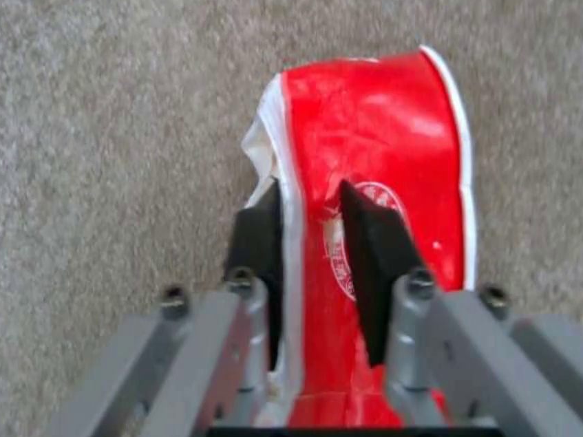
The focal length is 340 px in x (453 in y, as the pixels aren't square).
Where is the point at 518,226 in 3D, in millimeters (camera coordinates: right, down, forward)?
(119, 3, 178)

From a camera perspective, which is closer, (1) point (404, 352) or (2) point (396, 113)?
(1) point (404, 352)

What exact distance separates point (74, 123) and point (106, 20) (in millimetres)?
51

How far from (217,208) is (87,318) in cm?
8.4

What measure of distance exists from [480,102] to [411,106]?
7.7 centimetres

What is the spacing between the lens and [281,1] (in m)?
0.20

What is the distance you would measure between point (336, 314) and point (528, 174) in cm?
13.1

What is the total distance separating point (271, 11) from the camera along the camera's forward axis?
0.20 m

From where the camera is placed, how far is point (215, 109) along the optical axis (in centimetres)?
19.1

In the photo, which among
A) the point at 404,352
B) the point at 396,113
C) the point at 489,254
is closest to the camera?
the point at 404,352

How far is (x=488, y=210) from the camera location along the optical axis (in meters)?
0.18

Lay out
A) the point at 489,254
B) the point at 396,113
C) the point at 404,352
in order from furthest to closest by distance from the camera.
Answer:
the point at 489,254
the point at 396,113
the point at 404,352

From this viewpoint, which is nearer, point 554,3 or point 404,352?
point 404,352

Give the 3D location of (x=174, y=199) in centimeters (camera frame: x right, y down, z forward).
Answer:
(-6.6, -0.8, 18.7)

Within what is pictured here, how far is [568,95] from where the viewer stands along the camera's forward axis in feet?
0.60

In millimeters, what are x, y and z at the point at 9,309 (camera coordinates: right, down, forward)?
(-158, 38, 184)

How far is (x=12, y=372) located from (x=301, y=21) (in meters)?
0.22

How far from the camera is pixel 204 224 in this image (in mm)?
185

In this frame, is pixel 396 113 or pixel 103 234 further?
pixel 103 234

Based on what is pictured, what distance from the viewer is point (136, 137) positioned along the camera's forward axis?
0.19 m

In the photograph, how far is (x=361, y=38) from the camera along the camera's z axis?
0.19m

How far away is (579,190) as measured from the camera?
17.9 centimetres

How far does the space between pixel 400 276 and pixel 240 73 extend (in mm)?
143
